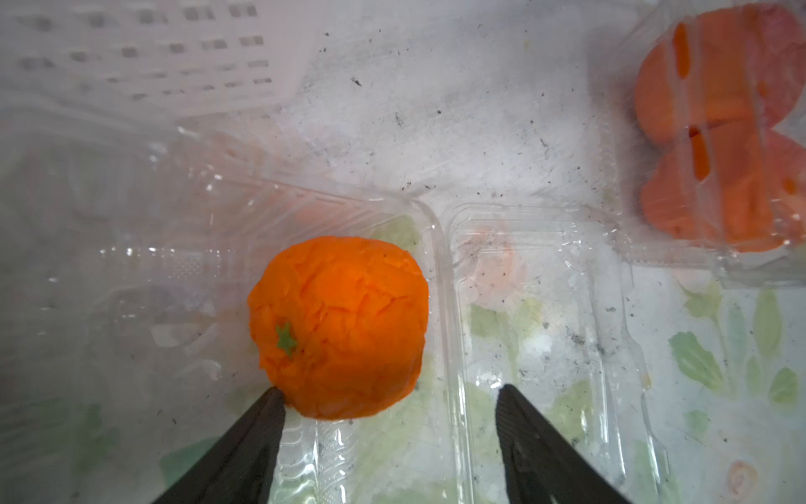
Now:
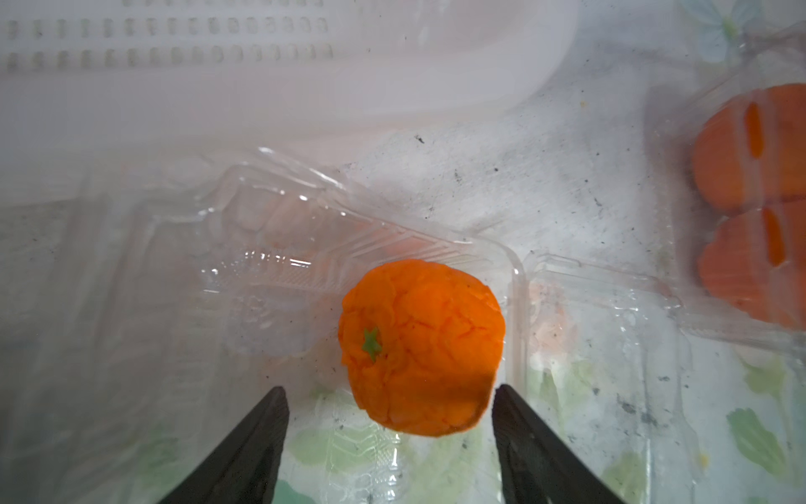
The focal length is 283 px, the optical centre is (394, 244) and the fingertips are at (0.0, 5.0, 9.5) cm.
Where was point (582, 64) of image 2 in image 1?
[524, 3]
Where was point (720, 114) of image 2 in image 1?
[655, 48]
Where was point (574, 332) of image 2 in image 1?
[523, 270]
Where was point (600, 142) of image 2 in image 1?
[545, 82]
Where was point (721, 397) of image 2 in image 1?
[664, 323]
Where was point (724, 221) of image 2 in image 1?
[663, 156]
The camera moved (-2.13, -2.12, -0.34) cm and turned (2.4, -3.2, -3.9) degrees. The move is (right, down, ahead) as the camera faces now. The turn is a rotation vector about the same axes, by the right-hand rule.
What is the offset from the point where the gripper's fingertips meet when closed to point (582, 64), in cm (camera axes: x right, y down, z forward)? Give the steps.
Match in image 1: (524, 3)
Lens distortion: small, but non-square pixels can throw off triangulation
Depth by eye ~ 19.8 cm
Right of the camera ~ 13.2 cm
Down from the camera ~ -11.8 cm
Offset = (right, down, depth) - fingertips = (13.2, -11.8, 19.8) - (0.0, 5.0, 9.5) = (13.2, -16.8, 10.3) cm
Would closing now pinch that exact spot? no
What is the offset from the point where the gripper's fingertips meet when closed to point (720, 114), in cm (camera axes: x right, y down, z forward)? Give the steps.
Match in image 1: (655, 48)
Lens distortion: small, but non-square pixels can throw off triangulation
Depth by eye ~ 17.5 cm
Right of the camera ~ 20.3 cm
Down from the camera ~ -7.5 cm
Offset = (right, down, depth) - fingertips = (20.3, -7.5, 17.5) - (0.0, 5.0, 9.5) = (20.3, -12.5, 8.0) cm
Would closing now pinch that exact spot? no
